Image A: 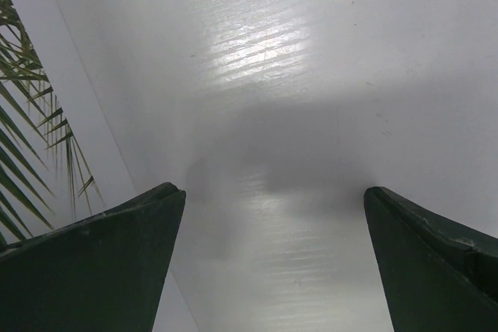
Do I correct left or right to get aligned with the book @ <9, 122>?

Left

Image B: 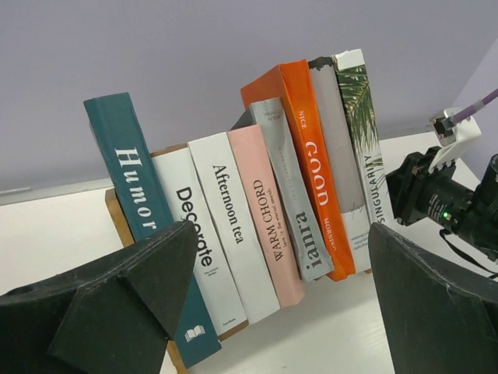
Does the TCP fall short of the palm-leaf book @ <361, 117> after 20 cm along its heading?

Yes

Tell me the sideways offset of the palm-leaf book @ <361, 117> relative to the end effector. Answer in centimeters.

Right: 8.8 cm

